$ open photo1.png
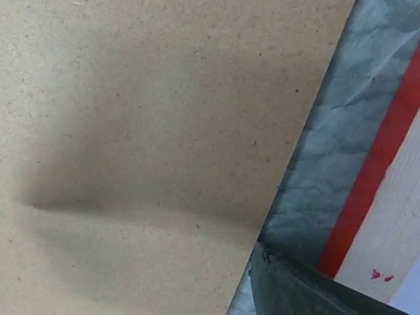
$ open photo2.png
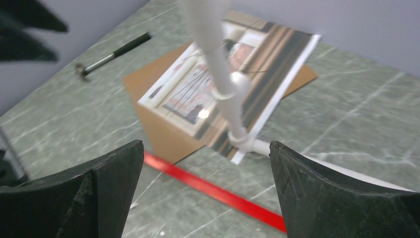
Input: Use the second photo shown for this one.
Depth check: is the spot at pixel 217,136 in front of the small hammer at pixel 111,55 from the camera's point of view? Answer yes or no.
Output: Yes
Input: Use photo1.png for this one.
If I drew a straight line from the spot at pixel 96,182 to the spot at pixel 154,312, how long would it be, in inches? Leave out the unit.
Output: 2.3
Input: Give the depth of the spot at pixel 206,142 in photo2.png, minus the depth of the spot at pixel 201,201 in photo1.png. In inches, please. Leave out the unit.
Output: 12.1
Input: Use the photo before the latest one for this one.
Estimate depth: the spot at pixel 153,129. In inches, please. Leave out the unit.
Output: 5.5
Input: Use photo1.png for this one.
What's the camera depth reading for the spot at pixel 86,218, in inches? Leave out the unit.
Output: 6.3
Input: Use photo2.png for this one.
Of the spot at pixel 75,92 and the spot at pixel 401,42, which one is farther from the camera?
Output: spot at pixel 75,92
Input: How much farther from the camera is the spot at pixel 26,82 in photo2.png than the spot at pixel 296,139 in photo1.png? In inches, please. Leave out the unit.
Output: 19.7
